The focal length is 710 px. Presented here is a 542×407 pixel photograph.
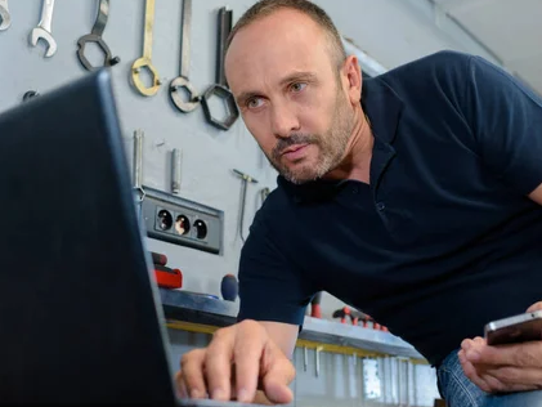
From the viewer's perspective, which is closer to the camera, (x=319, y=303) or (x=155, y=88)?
(x=155, y=88)

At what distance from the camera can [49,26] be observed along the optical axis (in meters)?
1.39

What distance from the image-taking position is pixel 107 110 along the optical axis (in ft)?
1.29

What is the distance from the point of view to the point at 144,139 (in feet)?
5.04

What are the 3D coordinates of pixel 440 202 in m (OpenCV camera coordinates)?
(0.24, 0.00, 1.00)

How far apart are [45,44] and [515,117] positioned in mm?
893

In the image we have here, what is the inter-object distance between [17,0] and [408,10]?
5.32ft

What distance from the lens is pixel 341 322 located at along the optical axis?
1.69 m

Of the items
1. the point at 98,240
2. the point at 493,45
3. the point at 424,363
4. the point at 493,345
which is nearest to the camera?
the point at 98,240

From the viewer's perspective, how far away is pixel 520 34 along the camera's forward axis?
2814mm

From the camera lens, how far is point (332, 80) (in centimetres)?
113

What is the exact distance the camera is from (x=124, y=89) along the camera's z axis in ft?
4.98

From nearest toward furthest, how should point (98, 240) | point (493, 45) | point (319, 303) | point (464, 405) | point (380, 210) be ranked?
1. point (98, 240)
2. point (464, 405)
3. point (380, 210)
4. point (319, 303)
5. point (493, 45)

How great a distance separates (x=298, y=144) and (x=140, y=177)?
481 millimetres

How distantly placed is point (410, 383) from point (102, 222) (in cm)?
194

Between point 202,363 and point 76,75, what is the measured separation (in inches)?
37.1

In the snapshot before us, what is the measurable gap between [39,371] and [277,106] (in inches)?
26.9

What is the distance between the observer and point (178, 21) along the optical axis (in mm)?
1703

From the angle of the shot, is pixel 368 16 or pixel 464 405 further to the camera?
pixel 368 16

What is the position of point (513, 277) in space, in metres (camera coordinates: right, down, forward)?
(0.31, 0.10, 0.93)

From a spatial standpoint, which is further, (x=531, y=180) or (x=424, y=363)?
(x=424, y=363)

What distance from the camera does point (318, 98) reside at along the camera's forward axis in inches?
43.2

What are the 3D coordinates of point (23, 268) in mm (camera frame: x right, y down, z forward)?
(-159, 42, 457)
